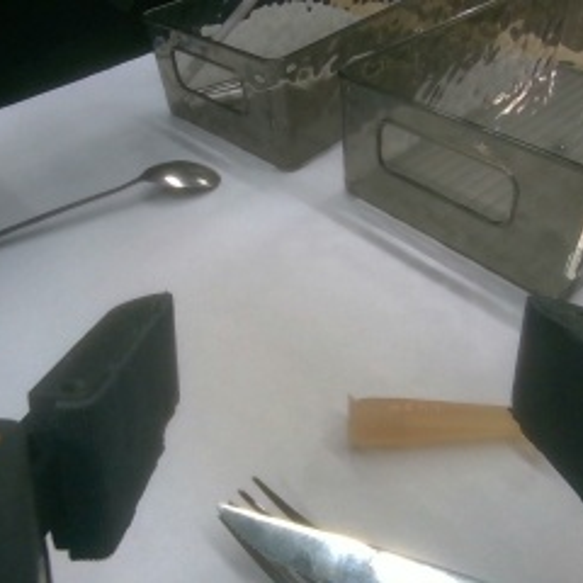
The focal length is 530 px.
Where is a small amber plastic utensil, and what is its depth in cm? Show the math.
Position in the image: (389, 421)
Edge pixels: (434, 402), (434, 443)
Span in pixels = 443 - 402 = 41 px
Real span ≈ 1.6 cm
Depth = focal length × real span / span in pixels = 530 × 1.6 / 41 = 20.7 cm
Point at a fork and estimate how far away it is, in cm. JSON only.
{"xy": [275, 499], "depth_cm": 19.8}
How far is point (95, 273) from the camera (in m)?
0.30
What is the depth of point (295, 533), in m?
0.17
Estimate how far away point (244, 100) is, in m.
0.35
